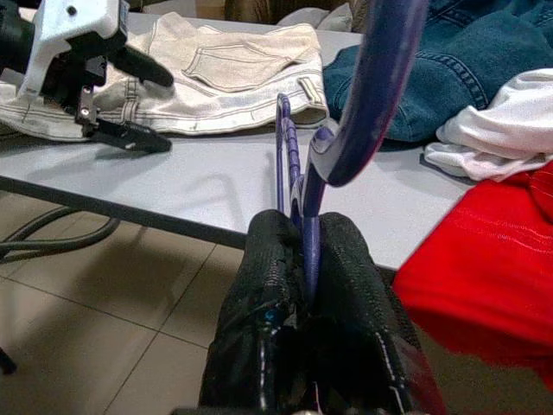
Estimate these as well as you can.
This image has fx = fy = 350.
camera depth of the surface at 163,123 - 13.7 inches
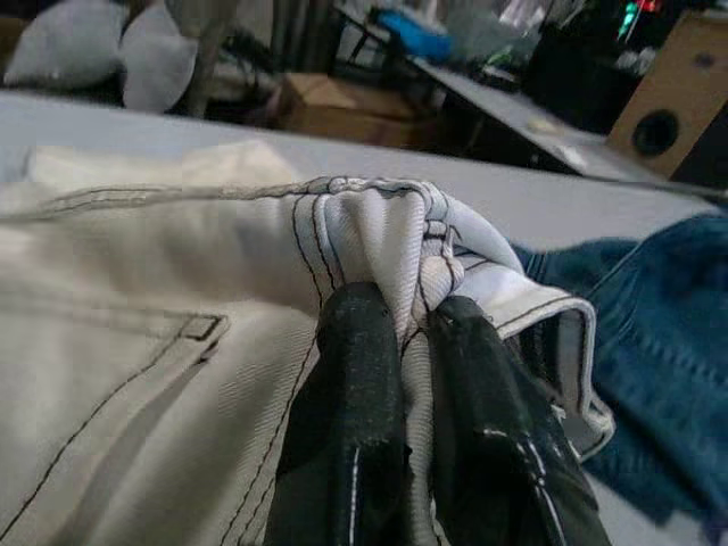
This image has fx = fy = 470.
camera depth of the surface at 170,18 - 47.5 inches
